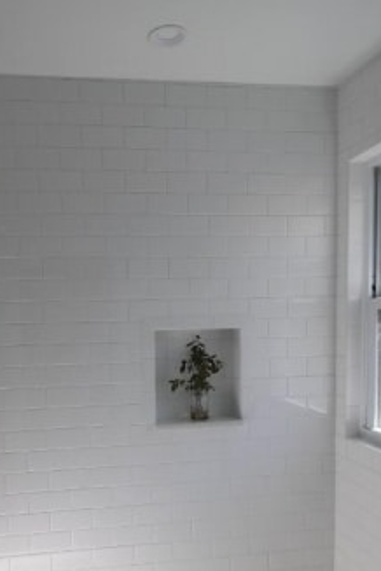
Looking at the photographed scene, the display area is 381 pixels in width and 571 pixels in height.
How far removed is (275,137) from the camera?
7.92 feet

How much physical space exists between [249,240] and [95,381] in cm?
92

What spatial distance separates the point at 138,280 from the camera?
222cm

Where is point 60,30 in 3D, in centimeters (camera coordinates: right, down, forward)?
(-46, -86, 185)

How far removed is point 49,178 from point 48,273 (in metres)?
0.39

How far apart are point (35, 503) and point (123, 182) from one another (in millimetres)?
1424

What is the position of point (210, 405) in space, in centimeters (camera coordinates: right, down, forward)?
(9, 58, 241)

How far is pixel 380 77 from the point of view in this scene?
2183 mm

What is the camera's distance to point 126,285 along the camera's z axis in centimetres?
220

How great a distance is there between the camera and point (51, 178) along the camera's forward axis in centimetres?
216

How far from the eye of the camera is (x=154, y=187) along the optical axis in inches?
89.4

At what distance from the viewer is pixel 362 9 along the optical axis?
1.89 meters

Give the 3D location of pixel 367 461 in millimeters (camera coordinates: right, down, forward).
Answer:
(730, 739, 2139)

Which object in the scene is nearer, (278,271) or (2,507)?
(2,507)

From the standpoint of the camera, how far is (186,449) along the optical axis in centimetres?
222

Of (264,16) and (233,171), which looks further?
(233,171)

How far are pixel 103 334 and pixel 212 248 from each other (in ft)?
1.99

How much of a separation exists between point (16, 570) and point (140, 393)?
36.6 inches

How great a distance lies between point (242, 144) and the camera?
2.38 m

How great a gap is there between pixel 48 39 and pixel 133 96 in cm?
46
